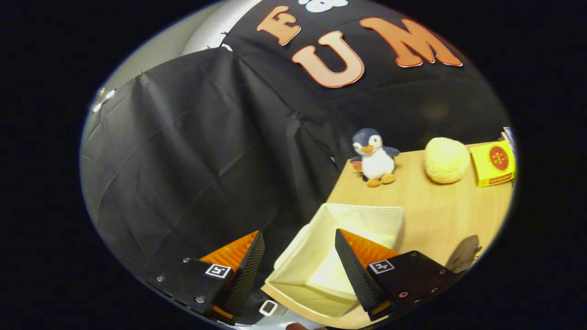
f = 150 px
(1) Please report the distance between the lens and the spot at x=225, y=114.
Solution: approximately 72.7 centimeters
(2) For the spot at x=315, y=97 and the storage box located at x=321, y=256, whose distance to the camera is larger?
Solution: the spot at x=315, y=97
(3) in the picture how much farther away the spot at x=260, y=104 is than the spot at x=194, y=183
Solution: approximately 22.1 centimeters
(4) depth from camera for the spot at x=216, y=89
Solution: approximately 69.7 centimeters
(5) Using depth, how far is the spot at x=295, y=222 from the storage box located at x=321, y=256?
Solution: approximately 56.5 centimeters
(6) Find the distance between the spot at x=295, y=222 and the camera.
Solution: approximately 89.0 centimeters
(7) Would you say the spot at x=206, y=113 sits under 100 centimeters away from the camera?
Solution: yes
